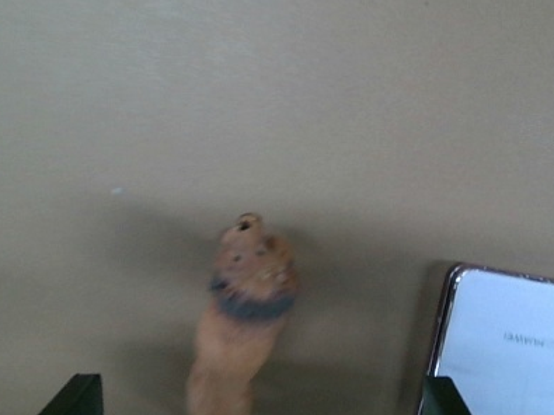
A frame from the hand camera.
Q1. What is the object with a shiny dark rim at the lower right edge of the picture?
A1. A phone

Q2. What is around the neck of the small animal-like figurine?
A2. A dark band or collar

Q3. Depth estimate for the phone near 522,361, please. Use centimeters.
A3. 24.8

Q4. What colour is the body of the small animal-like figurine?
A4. Orange-brown

